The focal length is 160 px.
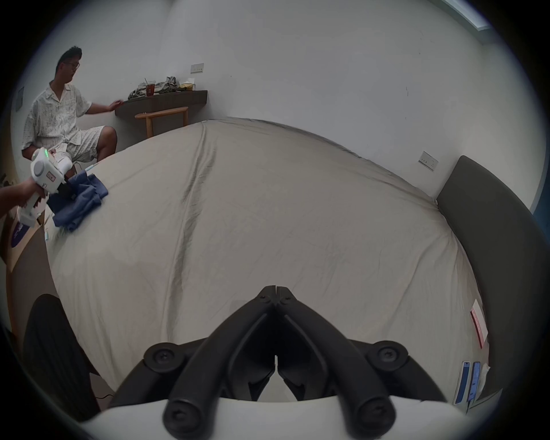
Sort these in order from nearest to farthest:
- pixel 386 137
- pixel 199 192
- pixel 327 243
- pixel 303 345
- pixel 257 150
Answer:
1. pixel 303 345
2. pixel 327 243
3. pixel 199 192
4. pixel 257 150
5. pixel 386 137

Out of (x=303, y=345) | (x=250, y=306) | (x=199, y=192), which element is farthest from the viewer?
(x=199, y=192)

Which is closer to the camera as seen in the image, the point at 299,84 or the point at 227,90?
the point at 299,84

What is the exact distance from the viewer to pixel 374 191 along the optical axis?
2.116 feet

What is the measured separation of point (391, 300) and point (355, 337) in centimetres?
13.1

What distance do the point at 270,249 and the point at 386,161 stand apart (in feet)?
4.054

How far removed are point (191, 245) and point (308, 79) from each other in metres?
1.284

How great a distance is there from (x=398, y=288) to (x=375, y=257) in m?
0.097

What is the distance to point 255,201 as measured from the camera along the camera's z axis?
41.7 cm

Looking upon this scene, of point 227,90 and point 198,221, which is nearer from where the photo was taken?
point 198,221

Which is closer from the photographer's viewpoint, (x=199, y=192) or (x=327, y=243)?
(x=327, y=243)

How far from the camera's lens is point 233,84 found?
105.3cm

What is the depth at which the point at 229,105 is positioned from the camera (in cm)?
118.9

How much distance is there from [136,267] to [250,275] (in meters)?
0.215

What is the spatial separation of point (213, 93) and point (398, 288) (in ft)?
5.940

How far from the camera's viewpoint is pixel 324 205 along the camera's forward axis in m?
0.463

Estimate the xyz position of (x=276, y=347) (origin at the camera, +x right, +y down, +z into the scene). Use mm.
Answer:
(1, 81, 84)

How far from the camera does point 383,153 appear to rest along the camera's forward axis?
99.6 centimetres

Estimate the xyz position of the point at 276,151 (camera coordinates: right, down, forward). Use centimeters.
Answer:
(0.8, -32.7, 72.4)

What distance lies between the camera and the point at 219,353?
47 mm

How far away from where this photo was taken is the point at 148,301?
186mm

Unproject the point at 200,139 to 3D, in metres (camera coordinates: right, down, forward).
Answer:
(-0.375, -0.406, 0.699)

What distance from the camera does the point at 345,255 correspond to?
339 mm
